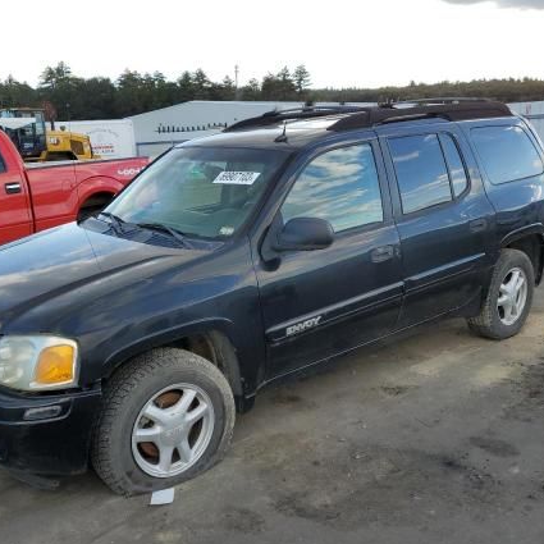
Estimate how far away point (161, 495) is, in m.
3.27
